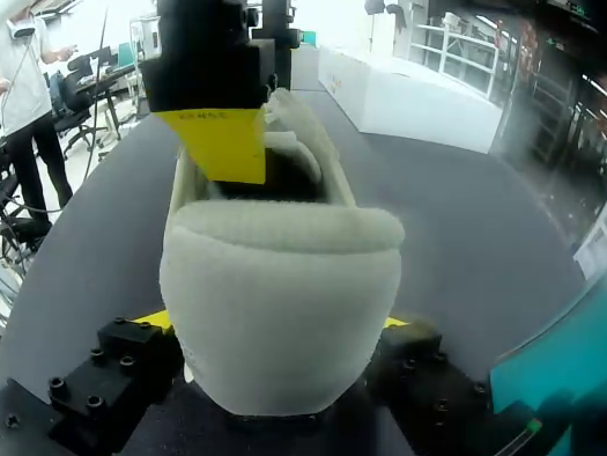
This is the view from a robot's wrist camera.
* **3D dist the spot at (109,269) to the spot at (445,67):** 4.569 meters.
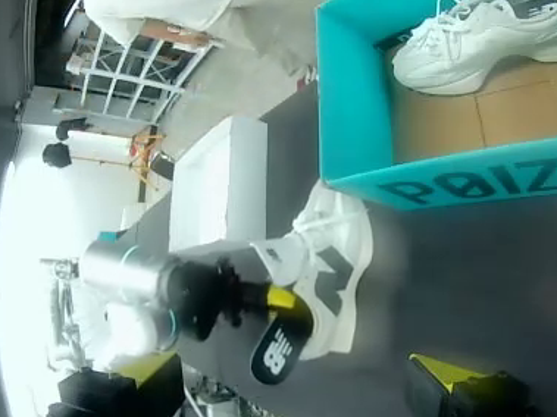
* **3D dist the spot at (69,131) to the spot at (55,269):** 3.591 meters.
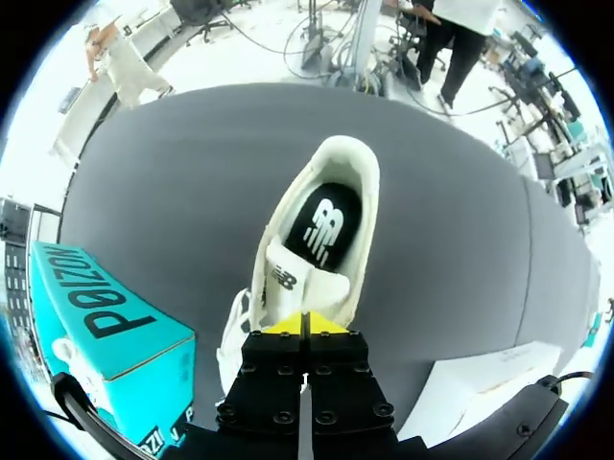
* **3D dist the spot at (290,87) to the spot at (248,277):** 0.297 meters.
